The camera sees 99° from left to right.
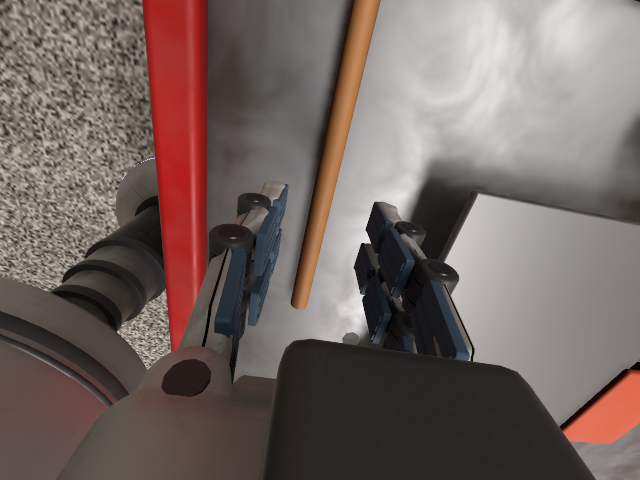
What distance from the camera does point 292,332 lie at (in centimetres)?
32.8

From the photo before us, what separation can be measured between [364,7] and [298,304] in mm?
244

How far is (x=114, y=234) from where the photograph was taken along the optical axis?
57.3cm

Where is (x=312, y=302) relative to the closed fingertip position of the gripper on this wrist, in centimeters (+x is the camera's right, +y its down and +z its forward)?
(-1.1, 6.6, 15.6)

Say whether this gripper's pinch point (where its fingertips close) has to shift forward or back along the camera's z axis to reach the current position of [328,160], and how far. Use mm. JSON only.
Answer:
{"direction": "forward", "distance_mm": 64}

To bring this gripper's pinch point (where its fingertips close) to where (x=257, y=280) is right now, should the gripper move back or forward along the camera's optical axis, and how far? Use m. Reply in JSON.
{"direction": "back", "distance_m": 0.029}

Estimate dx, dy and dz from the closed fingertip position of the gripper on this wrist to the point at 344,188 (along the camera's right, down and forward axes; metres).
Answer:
(0.019, -0.048, 0.093)

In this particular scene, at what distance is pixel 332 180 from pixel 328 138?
0.106 feet

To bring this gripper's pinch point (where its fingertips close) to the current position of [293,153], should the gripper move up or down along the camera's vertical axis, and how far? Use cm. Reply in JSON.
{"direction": "up", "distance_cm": 7.4}

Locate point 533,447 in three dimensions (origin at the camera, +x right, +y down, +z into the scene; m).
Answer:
(0.021, 0.020, 0.027)

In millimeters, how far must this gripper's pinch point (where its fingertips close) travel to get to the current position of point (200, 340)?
94

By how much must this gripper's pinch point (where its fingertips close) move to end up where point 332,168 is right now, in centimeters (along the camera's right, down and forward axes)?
(0.8, -5.9, 6.7)

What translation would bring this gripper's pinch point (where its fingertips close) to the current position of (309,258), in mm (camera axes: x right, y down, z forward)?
(-12, 14, 107)

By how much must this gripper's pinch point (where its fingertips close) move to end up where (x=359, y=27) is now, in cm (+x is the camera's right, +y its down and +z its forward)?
(2.3, -13.7, 2.4)

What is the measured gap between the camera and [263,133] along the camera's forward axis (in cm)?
22.0

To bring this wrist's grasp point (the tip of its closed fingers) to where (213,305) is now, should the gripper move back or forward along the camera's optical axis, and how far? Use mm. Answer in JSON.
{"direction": "back", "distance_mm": 84}

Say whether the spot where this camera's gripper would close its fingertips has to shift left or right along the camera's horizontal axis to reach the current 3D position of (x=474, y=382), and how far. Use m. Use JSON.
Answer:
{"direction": "right", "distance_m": 0.016}

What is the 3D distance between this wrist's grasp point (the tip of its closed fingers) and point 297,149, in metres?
0.111

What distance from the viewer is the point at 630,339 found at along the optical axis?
272 mm
